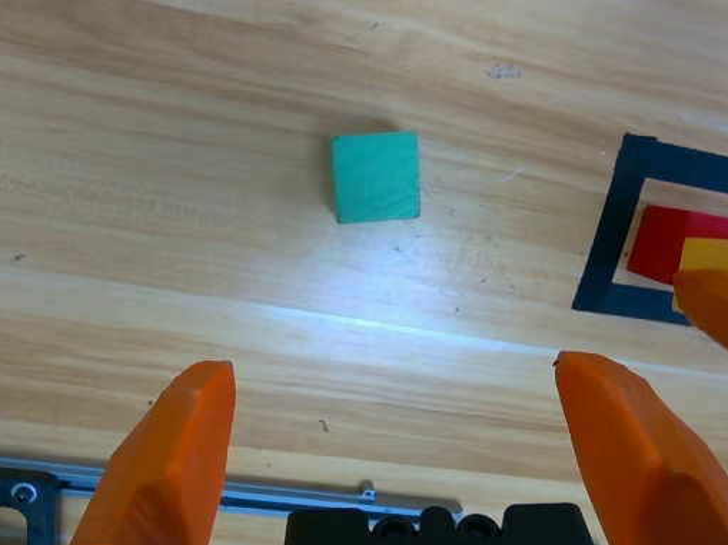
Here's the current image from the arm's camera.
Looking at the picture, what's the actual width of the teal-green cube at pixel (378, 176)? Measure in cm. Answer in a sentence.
A grasp on the teal-green cube at pixel (378, 176) requires a jaw opening of about 4.1 cm.
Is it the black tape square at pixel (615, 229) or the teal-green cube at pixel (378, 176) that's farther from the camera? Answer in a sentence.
From the camera's viewpoint, the farther of the black tape square at pixel (615, 229) and the teal-green cube at pixel (378, 176) is the black tape square.
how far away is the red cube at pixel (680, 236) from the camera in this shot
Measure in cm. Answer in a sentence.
Relative to the camera, the red cube at pixel (680, 236) sits at a depth of 29.8 cm.
